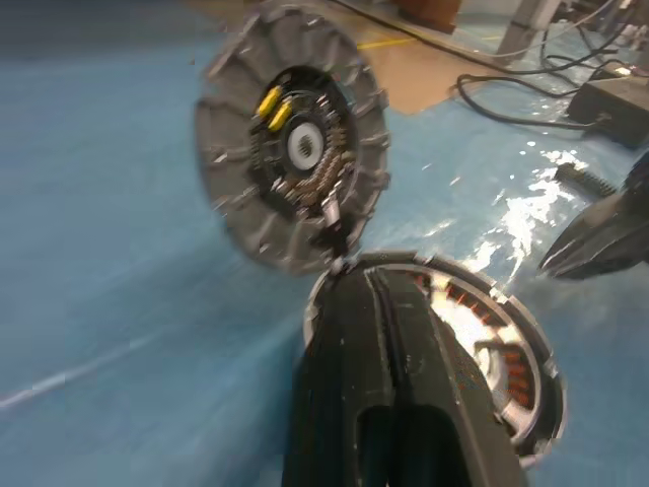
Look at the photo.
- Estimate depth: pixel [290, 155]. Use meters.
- 0.131 meters.
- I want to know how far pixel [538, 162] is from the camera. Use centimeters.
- 37.9 centimeters.
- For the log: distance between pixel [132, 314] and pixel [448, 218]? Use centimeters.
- 20.0 centimeters.
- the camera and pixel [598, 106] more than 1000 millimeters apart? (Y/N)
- N.
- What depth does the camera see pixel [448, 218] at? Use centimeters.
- 26.9 centimeters.
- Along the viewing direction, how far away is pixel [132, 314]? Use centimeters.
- 15.8 centimeters.
